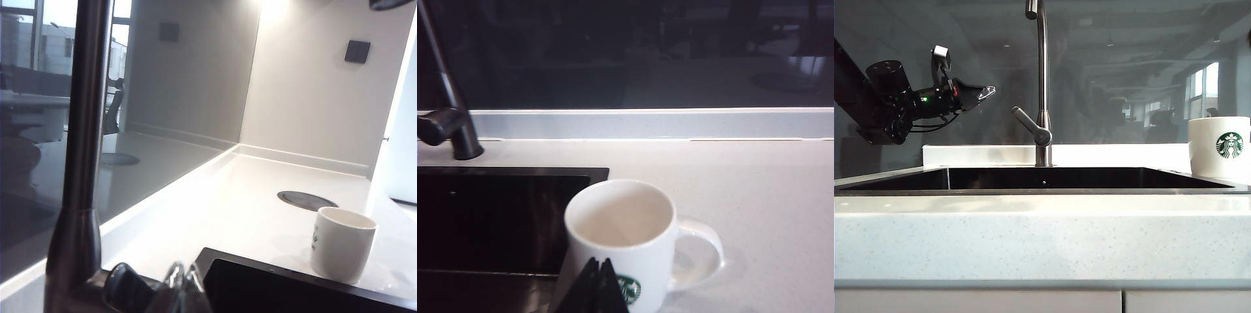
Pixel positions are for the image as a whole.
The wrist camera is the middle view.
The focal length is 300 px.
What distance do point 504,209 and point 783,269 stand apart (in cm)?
34.6

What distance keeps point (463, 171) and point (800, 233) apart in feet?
1.515

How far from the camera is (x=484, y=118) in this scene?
0.550 metres

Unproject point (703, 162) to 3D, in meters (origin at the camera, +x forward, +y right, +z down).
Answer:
(0.467, 0.118, 0.011)

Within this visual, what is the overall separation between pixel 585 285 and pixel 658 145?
0.454 meters

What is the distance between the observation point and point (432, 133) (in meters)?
0.423

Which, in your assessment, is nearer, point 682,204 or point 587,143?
point 682,204

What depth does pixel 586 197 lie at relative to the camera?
0.249 meters

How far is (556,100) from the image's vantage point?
0.549 meters

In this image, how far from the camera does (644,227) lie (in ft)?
0.853

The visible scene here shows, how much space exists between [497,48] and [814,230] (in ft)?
1.757

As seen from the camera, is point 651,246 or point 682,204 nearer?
point 651,246

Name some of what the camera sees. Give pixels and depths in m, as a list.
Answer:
- mug (622,236): 0.272 m

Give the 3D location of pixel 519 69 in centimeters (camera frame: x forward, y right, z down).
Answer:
(52.4, -19.2, -15.1)

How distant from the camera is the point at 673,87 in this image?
1.725 feet

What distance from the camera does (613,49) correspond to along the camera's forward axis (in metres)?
0.500

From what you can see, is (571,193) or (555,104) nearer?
(571,193)

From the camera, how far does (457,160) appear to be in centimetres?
50.5
